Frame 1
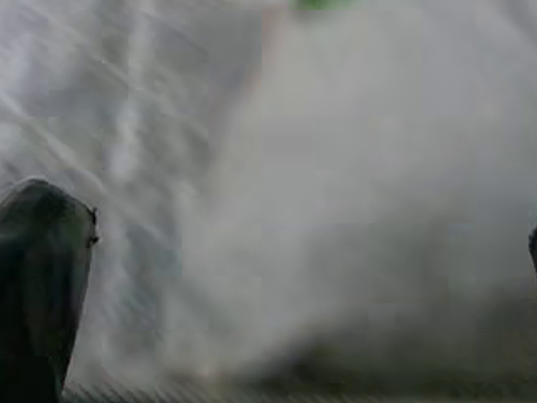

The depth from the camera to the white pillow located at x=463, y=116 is 27.7 centimeters.
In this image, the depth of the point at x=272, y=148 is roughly 30.6 centimeters.
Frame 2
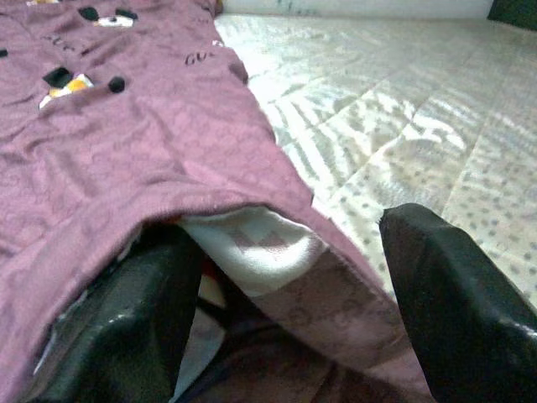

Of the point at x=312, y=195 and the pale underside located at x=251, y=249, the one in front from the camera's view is the pale underside located at x=251, y=249.
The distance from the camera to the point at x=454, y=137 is 47.1 centimeters.
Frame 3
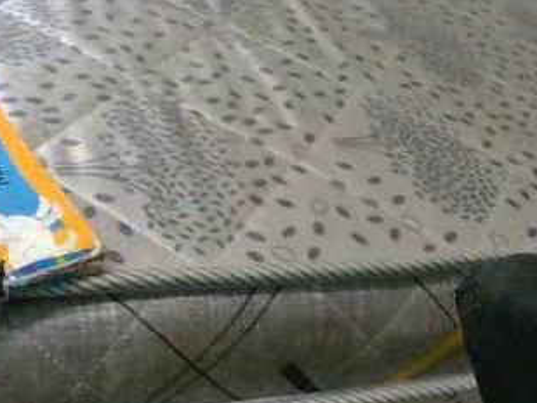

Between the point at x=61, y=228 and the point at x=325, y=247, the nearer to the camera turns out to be the point at x=61, y=228.
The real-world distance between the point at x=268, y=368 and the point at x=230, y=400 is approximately 2.4 centimeters.
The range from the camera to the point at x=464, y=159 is 44.2 centimeters.
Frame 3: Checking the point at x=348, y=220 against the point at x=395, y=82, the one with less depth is the point at x=348, y=220.
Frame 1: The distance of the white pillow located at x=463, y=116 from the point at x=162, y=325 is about 16.9 centimeters.
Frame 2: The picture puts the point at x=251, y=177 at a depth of 30.5 centimeters.
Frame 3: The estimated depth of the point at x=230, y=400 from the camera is 33.2 centimeters.
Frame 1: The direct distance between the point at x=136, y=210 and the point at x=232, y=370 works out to 13.8 centimeters.
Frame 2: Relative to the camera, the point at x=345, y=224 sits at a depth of 31.0 centimeters.
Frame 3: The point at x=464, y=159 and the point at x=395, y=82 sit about 7.8 centimeters from each other.
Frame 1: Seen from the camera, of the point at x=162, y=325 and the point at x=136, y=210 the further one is the point at x=136, y=210.
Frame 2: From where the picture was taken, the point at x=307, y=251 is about 8.4 centimeters away.
